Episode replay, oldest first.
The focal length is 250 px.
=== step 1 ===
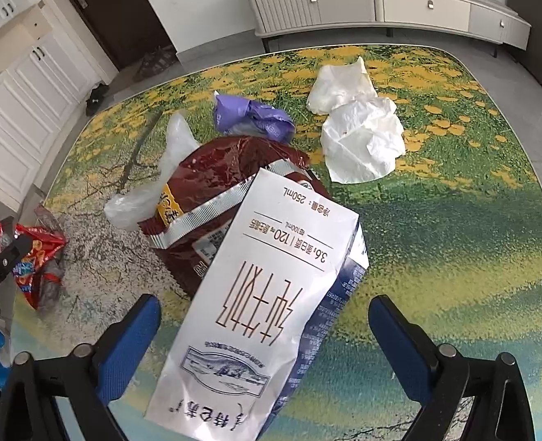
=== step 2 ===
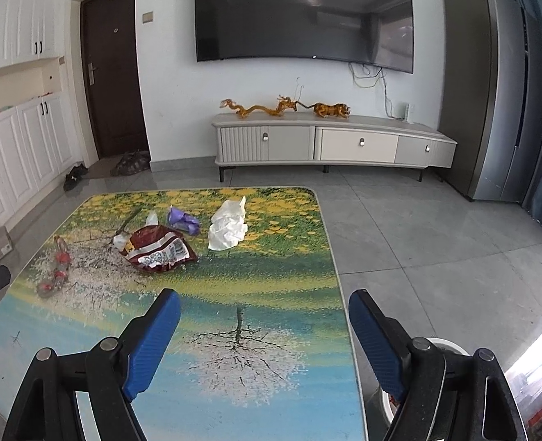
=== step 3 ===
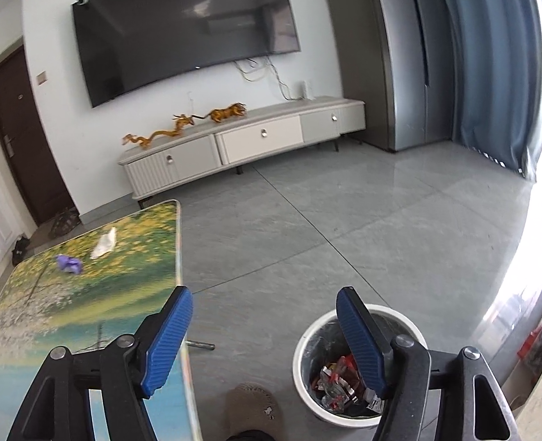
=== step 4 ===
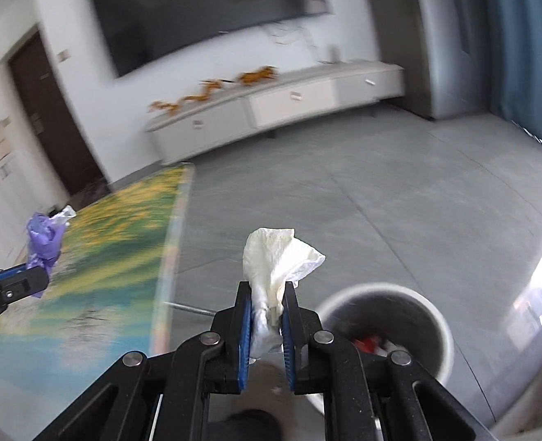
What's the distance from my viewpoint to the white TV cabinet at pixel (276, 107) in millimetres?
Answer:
From where the picture was taken, the white TV cabinet at pixel (276, 107) is about 1477mm away.
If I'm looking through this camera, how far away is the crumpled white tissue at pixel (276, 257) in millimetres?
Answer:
The range from the camera to the crumpled white tissue at pixel (276, 257) is 111mm.
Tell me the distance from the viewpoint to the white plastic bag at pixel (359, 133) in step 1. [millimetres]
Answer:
The distance between the lens and the white plastic bag at pixel (359, 133) in step 1 is 147mm.
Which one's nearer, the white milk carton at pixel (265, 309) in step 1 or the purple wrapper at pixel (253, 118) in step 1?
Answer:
Out of the white milk carton at pixel (265, 309) in step 1 and the purple wrapper at pixel (253, 118) in step 1, closest to the camera is the white milk carton.
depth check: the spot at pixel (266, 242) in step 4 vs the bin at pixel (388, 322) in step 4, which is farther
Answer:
Checking the spot at pixel (266, 242) in step 4 against the bin at pixel (388, 322) in step 4, the farther from the camera turns out to be the bin at pixel (388, 322) in step 4.
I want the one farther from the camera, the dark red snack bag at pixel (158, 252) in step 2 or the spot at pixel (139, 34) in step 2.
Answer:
In terms of distance to the camera, between the dark red snack bag at pixel (158, 252) in step 2 and the spot at pixel (139, 34) in step 2 the larger belongs to the spot at pixel (139, 34) in step 2.
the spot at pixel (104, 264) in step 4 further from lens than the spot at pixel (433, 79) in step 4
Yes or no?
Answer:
No
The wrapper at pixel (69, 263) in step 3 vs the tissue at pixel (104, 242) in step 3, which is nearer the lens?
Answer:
Of the wrapper at pixel (69, 263) in step 3 and the tissue at pixel (104, 242) in step 3, the camera is closer to the wrapper.
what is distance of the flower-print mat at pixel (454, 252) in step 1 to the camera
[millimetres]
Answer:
From the lens, the flower-print mat at pixel (454, 252) in step 1 is about 119mm away.
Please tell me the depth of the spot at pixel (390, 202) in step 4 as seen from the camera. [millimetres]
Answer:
As far as I can tell, the spot at pixel (390, 202) in step 4 is 939mm from the camera.
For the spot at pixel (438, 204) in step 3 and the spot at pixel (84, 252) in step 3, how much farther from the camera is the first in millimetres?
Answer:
How much farther the spot at pixel (438, 204) in step 3 is than the spot at pixel (84, 252) in step 3 from the camera: 674mm.
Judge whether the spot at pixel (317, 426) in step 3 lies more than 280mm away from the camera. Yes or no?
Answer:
Yes
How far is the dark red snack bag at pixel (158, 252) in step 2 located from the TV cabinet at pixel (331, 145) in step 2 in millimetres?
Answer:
Going straight from the dark red snack bag at pixel (158, 252) in step 2 to the TV cabinet at pixel (331, 145) in step 2 covers 1423mm.
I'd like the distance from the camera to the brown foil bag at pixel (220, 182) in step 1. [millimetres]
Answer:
The depth of the brown foil bag at pixel (220, 182) in step 1 is 137mm.
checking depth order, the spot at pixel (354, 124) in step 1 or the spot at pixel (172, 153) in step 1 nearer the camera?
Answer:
Looking at the spot at pixel (354, 124) in step 1 and the spot at pixel (172, 153) in step 1, the camera sits closer to the spot at pixel (354, 124) in step 1.
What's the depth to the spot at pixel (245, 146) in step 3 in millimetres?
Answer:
From the lens, the spot at pixel (245, 146) in step 3 is about 1606mm away.
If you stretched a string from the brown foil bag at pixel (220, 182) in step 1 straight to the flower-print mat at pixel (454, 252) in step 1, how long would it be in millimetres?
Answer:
The 3D distance between the brown foil bag at pixel (220, 182) in step 1 and the flower-print mat at pixel (454, 252) in step 1 comes to 142mm.
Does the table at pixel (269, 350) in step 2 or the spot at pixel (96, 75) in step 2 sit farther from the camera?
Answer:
Between the table at pixel (269, 350) in step 2 and the spot at pixel (96, 75) in step 2, the more distant from the lens is the spot at pixel (96, 75) in step 2.
